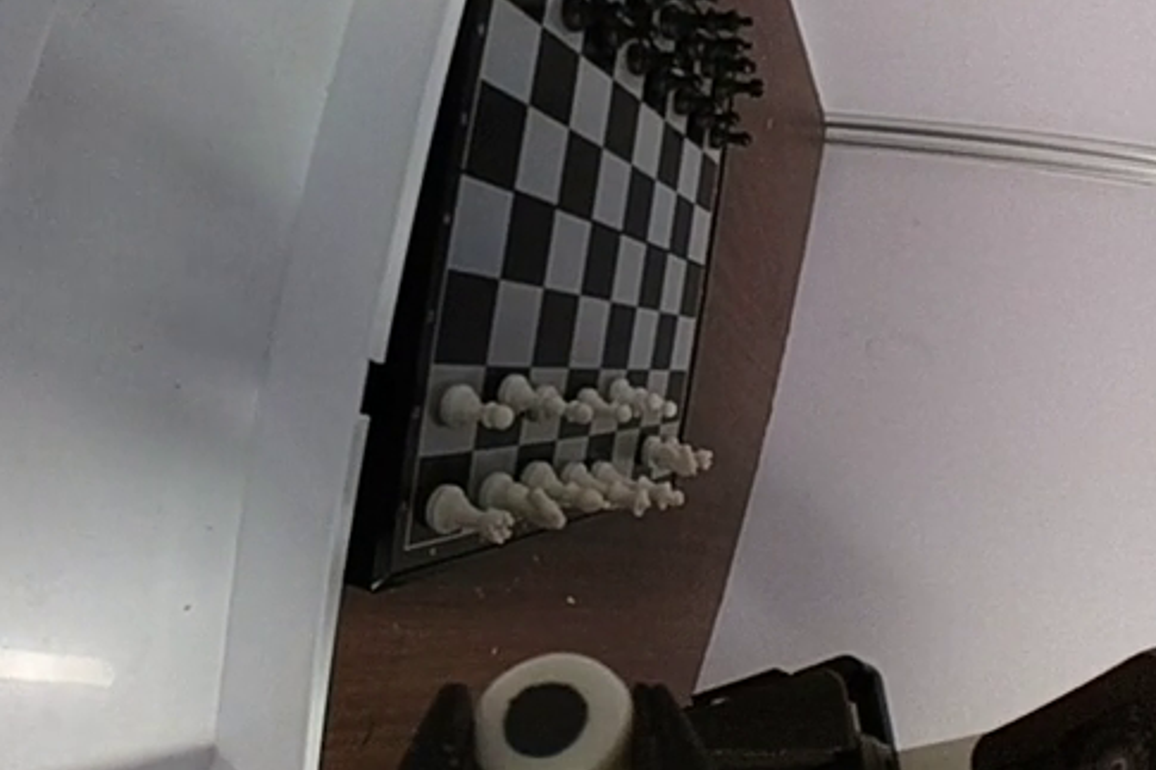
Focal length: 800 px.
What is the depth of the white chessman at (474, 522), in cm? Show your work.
Actual size ≈ 3.1 cm
Edges: (430, 500), (507, 539)
Size in the image = √((507 − 430)² + (539 − 500)²) = 86 px
Distance = focal length × actual size / size in the image = 800 × 3.1 / 86 = 28.8 cm
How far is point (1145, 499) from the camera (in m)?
0.632
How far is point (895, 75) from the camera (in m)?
0.767
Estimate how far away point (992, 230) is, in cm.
79.4
